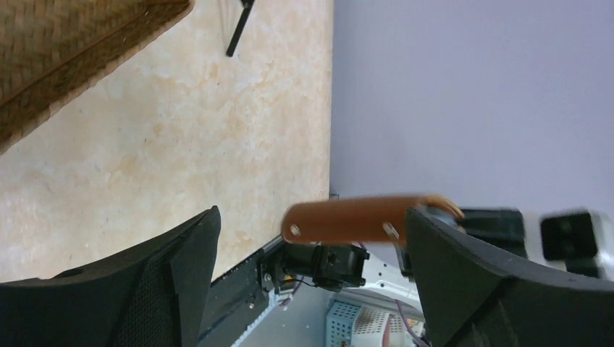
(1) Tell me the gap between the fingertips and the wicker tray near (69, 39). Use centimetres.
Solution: 23.9
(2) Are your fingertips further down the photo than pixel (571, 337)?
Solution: no
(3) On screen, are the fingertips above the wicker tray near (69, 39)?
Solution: no
